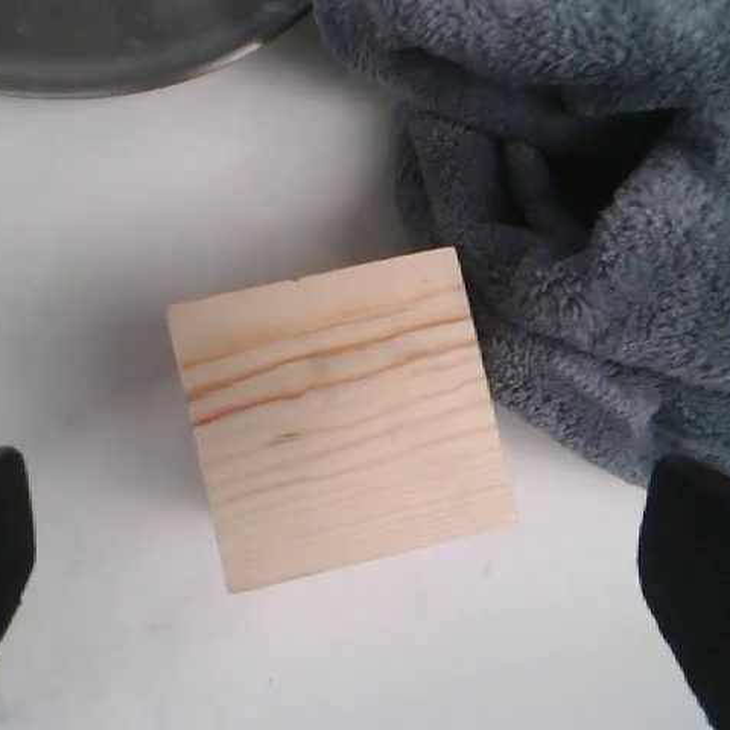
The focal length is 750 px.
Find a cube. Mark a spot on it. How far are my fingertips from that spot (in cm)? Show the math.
Where the fingertips would meet: at (338, 544), depth ~ 12.0 cm
Cube: at (339, 415), depth ~ 19.3 cm
Forward = object depth - fingertip depth = 19.3 - 12.0 = 7.3 cm
Right of the fingertips ~ 0.1 cm
Down from the fingertips ~ -1.3 cm
Total distance = sqrt(forward**2 + right**2 + down**2) = sqrt(7.3**2 + 0.1**2 + (-1.3)**2) = 7.4 cm
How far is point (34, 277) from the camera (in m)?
0.266
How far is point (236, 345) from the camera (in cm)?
19.1
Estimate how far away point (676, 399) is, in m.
0.231
